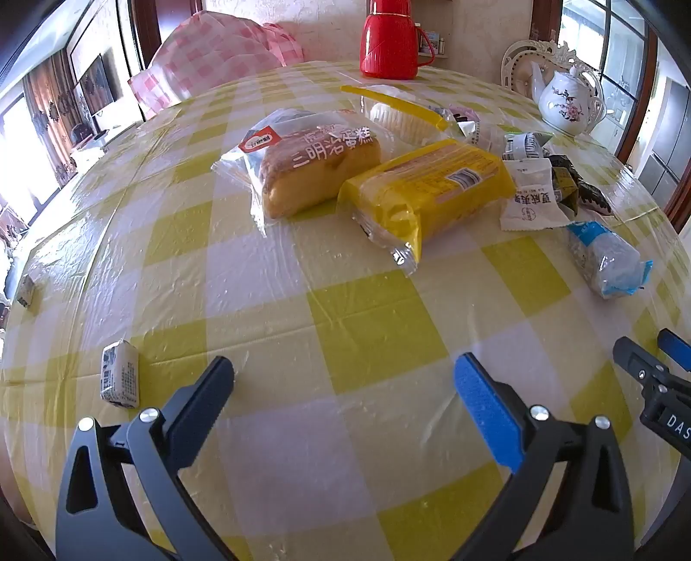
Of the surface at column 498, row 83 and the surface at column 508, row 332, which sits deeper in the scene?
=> the surface at column 498, row 83
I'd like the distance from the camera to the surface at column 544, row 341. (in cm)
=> roughly 11.7 cm
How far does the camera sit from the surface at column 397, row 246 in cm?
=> roughly 13.7 cm
